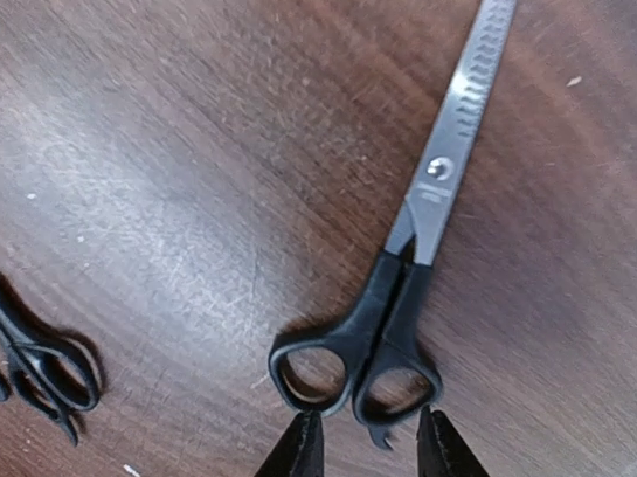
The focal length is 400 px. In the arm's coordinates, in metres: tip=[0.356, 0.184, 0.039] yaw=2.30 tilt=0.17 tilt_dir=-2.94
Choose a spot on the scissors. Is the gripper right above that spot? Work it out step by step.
Scissors: pixel (375, 343)
Spot straight below the gripper: (363, 374)
Offset right in the image ≈ 0.004 m
Offset up in the image ≈ 0.012 m
Image right, in the arm's axes = (cos(yaw), sin(yaw)) = (cos(2.30), sin(2.30)) = (-0.666, 0.746)
Image up, in the arm's axes = (-sin(yaw), cos(yaw)) = (-0.746, -0.666)
Move = offset right * image right + offset up * image up = 0.004 * (-0.666, 0.746) + 0.012 * (-0.746, -0.666) = (-0.012, -0.005) m
Target = tip + move = (0.356, 0.184) + (-0.012, -0.005) = (0.344, 0.179) m
Length of the move = sqrt((-0.012)^2 + (-0.005)^2) = 0.013 m
Lined up (within 0.02 m)? 0.013 < 0.02, so yes
